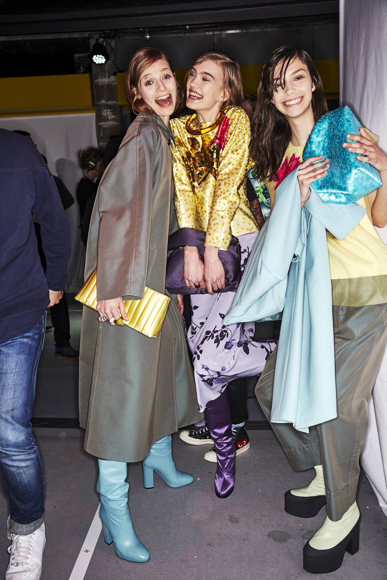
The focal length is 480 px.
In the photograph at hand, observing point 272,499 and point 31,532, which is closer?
point 31,532

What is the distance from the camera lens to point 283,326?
1641 mm

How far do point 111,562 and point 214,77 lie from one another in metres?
1.84

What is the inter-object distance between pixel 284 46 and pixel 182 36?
610cm

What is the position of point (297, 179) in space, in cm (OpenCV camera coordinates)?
(33, -35, 150)

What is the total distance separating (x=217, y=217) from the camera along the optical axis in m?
1.76

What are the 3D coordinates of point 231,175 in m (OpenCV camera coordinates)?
(0.14, -0.43, 1.78)

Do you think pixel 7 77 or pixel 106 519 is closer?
pixel 106 519

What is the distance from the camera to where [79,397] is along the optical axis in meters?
1.82

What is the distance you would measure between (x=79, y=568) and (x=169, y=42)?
23.3 feet

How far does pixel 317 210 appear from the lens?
1.50 metres

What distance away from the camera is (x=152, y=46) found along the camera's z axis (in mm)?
7184

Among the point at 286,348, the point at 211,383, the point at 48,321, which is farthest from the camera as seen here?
the point at 48,321

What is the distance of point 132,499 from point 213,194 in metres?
1.37

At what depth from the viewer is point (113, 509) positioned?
1.67 metres

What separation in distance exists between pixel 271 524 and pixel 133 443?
0.70m

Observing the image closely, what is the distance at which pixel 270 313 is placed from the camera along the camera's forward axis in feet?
5.42

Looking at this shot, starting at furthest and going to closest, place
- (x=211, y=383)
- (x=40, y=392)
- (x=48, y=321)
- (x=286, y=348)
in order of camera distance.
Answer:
(x=48, y=321), (x=40, y=392), (x=211, y=383), (x=286, y=348)

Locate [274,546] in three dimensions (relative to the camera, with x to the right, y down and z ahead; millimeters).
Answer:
(303, 957, 1771)

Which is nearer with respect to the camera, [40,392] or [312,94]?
[312,94]

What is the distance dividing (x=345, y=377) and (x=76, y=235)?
6619 mm

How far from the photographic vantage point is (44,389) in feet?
11.3

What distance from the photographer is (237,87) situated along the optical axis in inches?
73.6
